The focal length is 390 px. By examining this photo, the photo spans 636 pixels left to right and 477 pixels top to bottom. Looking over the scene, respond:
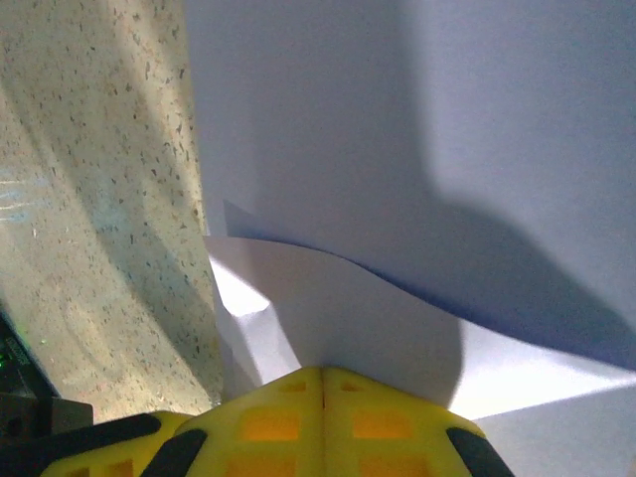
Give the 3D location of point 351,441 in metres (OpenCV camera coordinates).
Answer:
(0.005, 0.031, 0.060)

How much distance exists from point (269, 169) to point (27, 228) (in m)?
0.225

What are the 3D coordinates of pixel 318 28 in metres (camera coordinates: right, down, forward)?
(0.000, -0.039, 0.071)

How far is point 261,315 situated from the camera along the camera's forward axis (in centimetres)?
10.2

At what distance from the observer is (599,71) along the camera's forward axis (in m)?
0.047

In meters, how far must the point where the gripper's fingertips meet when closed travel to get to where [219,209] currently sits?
0.053

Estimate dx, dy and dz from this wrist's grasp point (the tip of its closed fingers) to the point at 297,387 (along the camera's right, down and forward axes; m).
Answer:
(-0.006, -0.005, -0.013)

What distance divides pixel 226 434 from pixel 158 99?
0.301 feet

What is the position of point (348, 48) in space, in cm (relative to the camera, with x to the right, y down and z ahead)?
(0.5, -3.4, 6.8)

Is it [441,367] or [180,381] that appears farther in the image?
[180,381]

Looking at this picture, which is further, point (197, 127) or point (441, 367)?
point (197, 127)

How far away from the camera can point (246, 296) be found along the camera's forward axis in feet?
0.340

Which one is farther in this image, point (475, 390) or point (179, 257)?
point (179, 257)

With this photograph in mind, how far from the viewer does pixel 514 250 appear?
0.193ft

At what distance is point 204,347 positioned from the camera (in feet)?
0.423

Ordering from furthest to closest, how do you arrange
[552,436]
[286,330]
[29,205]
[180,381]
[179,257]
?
1. [29,205]
2. [180,381]
3. [179,257]
4. [286,330]
5. [552,436]

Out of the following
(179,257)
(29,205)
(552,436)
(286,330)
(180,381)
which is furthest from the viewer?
(29,205)

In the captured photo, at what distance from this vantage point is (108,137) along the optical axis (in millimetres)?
136

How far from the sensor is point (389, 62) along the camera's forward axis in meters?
0.064

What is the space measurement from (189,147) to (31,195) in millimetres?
164

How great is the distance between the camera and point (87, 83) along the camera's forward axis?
13.7 centimetres

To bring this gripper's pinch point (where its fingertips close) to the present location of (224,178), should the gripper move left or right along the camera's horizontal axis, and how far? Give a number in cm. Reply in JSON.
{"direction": "left", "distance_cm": 2.6}

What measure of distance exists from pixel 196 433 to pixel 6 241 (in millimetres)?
307

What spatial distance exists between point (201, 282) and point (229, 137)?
48mm

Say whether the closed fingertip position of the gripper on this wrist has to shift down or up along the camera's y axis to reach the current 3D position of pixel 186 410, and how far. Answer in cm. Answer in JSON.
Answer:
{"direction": "down", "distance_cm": 3.1}

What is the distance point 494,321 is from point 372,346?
1.02 inches

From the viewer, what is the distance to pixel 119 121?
12.8 centimetres
